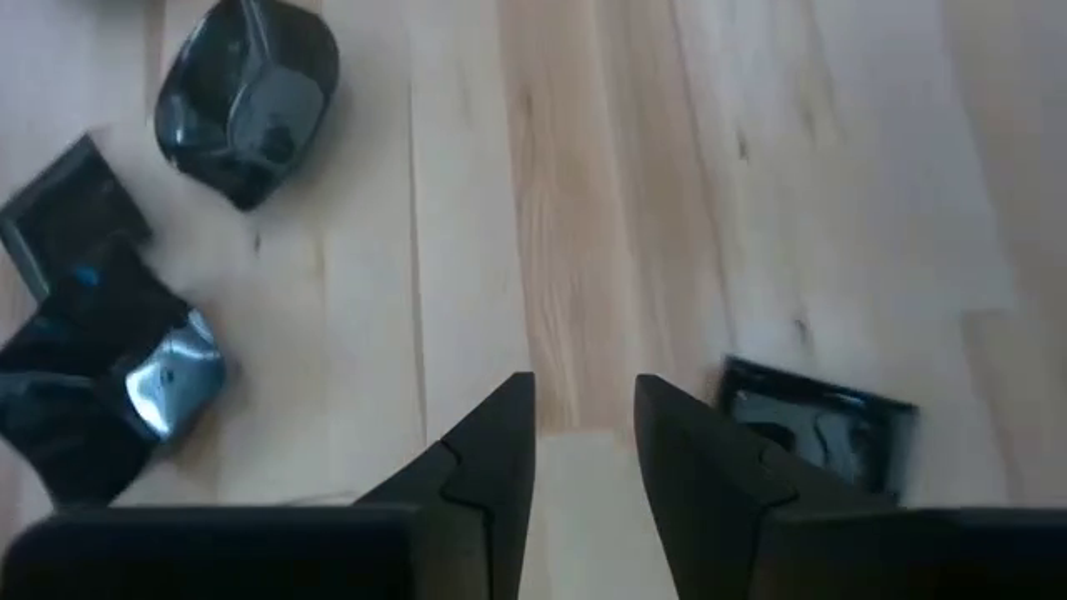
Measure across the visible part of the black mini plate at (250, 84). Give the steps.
Real span ≈ 6.9 cm
Edges: (175, 60), (315, 130)
Span in the image = √((315 - 175)² + (130 - 60)²) = 157 px
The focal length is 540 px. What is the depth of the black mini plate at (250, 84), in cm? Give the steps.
Depth = focal length × real span / span in the image = 540 × 6.9 / 157 = 23.7 cm
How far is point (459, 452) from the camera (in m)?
0.071
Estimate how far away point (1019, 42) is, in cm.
20.3
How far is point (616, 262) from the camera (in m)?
0.215
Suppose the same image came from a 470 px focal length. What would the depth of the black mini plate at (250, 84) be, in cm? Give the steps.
Depth = focal length × real span / span in the image = 470 × 6.9 / 157 = 20.7 cm
